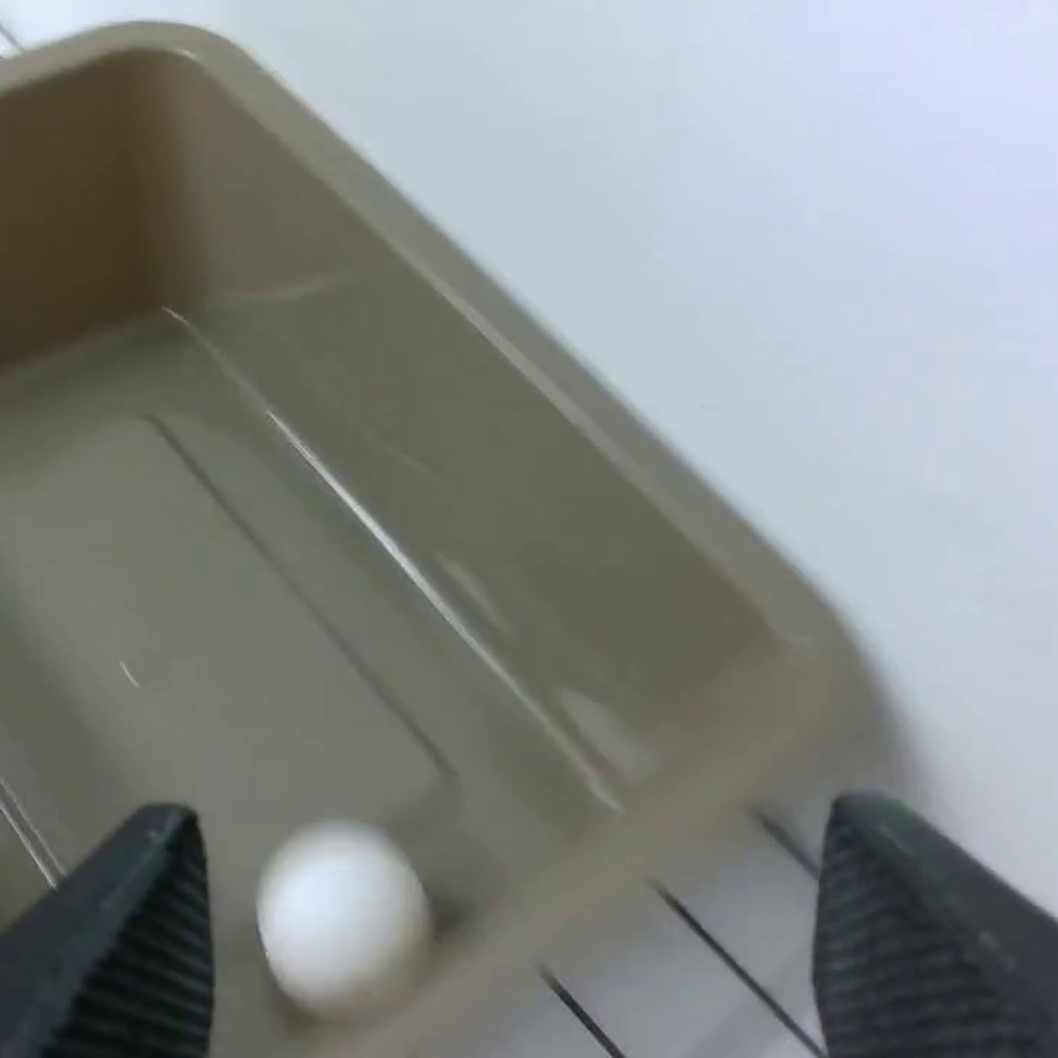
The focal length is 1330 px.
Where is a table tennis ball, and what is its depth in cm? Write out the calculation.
Location: (341, 886)
Endpoints: (263, 944), (422, 891)
Size in the image = √((422 − 263)² + (944 − 891)²) = 168 px
Physical size ≈ 3.9 cm
Distance = focal length × physical size / size in the image = 1330 × 3.9 / 168 = 30.9 cm
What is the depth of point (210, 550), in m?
0.405
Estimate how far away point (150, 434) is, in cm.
42.9
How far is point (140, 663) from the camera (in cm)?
38.0
